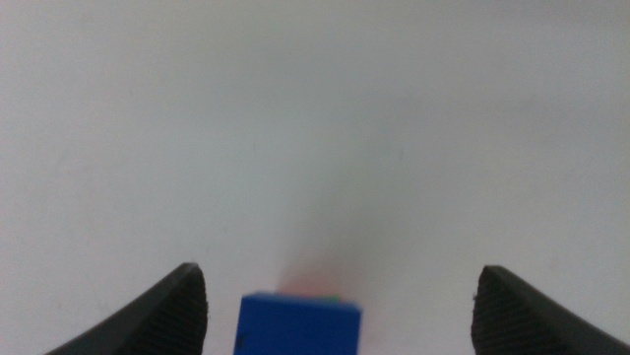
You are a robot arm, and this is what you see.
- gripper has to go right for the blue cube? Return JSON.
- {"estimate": false}
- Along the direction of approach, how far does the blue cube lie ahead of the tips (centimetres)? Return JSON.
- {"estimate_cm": 7.1}
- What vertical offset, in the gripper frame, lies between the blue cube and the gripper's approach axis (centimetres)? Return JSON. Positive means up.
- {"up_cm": -6.2}
